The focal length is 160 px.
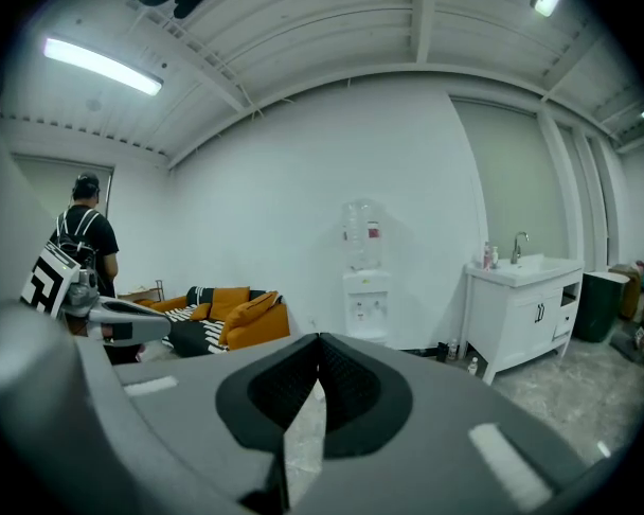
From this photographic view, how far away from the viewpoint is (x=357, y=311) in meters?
1.150

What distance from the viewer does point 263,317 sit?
4.421 feet

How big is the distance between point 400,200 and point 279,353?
153.7cm

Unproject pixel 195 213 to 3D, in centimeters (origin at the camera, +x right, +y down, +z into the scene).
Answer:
(-205.2, -71.3, 215.0)

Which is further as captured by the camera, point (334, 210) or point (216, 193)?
point (216, 193)

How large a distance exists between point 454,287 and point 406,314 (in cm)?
52.0

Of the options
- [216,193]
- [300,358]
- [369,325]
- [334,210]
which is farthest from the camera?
[216,193]

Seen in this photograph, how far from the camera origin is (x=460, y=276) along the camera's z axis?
3.937 feet

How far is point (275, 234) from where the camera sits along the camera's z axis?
1.698 metres

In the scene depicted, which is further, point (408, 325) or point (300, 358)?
point (408, 325)

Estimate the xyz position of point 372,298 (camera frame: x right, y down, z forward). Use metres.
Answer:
(0.365, 0.296, 1.117)

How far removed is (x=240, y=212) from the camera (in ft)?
6.022

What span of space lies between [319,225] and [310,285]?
0.615m

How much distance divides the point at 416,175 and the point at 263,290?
2003 millimetres

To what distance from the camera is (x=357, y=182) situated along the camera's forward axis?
4.619ft

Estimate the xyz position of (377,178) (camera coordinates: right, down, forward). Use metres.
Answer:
(0.514, -0.727, 1.350)

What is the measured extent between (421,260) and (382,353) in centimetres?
148.8

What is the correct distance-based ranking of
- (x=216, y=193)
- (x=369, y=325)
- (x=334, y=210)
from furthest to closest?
(x=216, y=193)
(x=334, y=210)
(x=369, y=325)

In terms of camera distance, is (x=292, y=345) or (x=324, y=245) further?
(x=324, y=245)

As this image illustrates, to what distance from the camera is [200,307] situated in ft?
5.797

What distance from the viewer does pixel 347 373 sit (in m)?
0.072

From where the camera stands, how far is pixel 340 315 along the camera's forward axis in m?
1.556

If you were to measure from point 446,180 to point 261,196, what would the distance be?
192.9cm
